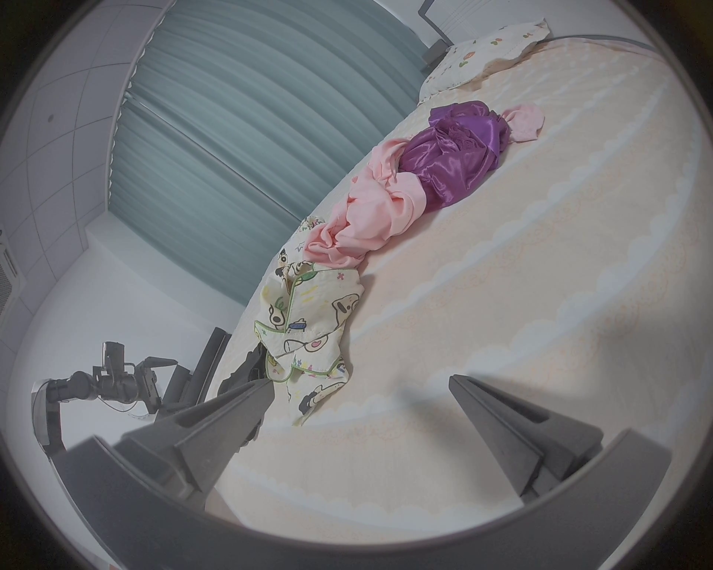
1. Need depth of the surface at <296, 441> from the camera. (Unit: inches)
~6.3 inches
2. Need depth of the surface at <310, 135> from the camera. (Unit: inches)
~47.1 inches
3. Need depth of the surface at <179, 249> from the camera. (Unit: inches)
~72.9 inches
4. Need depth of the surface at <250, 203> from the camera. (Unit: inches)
~61.6 inches
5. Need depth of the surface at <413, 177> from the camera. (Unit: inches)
~7.4 inches
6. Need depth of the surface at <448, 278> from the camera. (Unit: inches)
~5.6 inches
